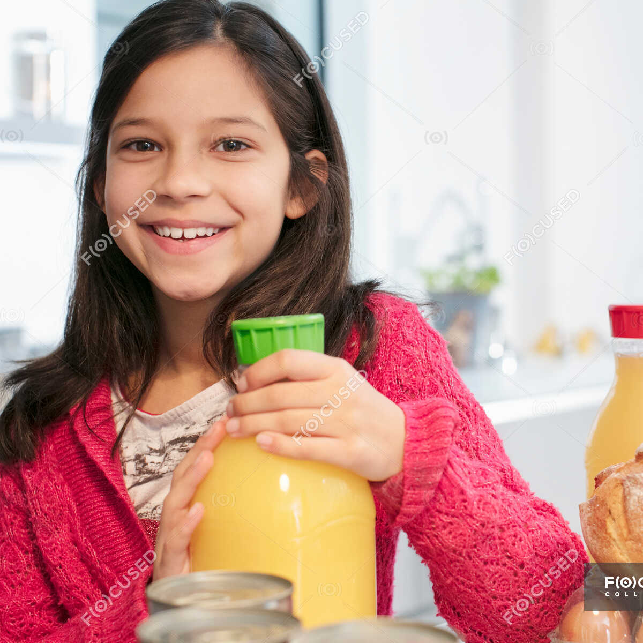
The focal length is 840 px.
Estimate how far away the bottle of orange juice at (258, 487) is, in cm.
49.6
